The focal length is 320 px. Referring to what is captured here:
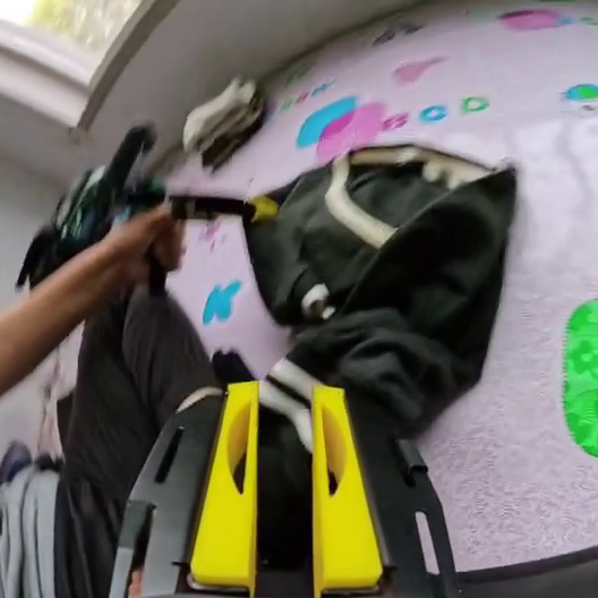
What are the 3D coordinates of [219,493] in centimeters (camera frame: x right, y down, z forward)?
(-1.9, 4.5, 6.4)

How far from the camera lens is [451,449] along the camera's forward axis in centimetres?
24.9

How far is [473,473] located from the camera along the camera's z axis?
0.741 feet

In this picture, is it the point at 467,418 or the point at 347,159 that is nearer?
the point at 467,418

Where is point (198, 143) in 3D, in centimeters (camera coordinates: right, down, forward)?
(-28.6, -47.8, 89.7)

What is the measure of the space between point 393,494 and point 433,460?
0.231 m

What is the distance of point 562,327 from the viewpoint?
236 millimetres

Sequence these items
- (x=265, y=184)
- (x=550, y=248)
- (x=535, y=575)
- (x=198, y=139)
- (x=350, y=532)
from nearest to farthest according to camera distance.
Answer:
1. (x=350, y=532)
2. (x=535, y=575)
3. (x=550, y=248)
4. (x=265, y=184)
5. (x=198, y=139)

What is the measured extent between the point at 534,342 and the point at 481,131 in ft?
1.020

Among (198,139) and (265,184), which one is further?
(198,139)

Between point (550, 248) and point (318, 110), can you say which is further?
point (318, 110)

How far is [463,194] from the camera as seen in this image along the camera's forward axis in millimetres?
263

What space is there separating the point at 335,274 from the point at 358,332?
0.363 feet

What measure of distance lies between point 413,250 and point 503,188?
0.421 feet

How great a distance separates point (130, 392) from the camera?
42.5 cm

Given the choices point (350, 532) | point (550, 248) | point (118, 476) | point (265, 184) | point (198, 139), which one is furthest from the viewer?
point (198, 139)

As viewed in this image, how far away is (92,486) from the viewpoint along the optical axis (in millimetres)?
346

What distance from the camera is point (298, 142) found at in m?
0.682

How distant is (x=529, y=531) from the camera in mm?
172

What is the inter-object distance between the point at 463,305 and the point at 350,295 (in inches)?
3.91

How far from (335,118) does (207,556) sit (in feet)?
2.414

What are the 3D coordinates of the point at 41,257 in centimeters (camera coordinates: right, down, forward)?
(-76.0, -17.2, 78.2)

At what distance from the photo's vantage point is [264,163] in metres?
0.742
